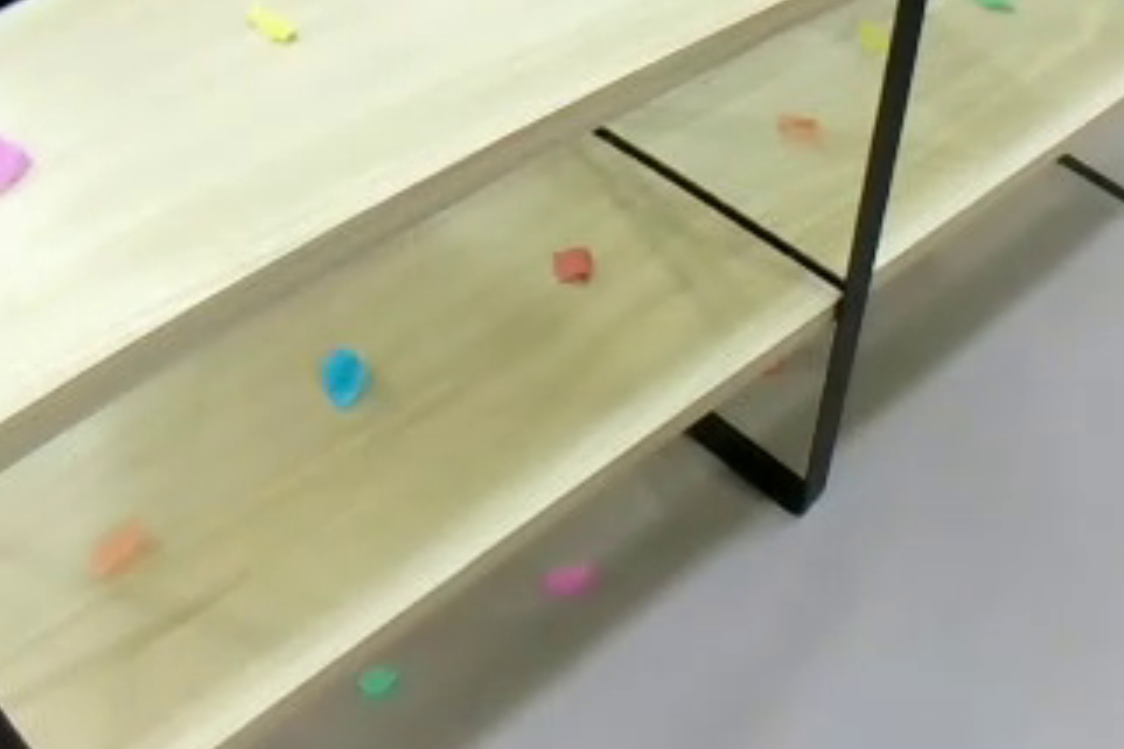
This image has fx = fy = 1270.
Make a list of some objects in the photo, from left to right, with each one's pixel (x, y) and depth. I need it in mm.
orange paper piece: [127, 544]; 485 mm
blue paper piece: [344, 376]; 535 mm

